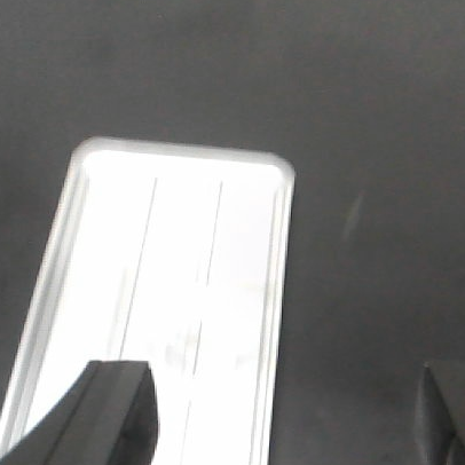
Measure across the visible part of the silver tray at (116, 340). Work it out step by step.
Actual size ≈ 14.9 cm
Edges: (23, 332), (276, 354)
Size in the image = √((276 − 23)² + (354 − 332)²) = 254 px
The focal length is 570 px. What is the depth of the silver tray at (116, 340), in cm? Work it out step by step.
Depth = focal length × actual size ÷ size in the image = 570 × 14.9 ÷ 254 = 33.4 cm
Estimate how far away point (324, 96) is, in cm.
41.8
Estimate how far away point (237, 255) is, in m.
0.359
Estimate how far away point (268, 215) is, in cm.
37.2
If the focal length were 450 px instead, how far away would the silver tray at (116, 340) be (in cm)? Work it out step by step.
Depth = focal length × actual size ÷ size in the image = 450 × 14.9 ÷ 254 = 26.4 cm
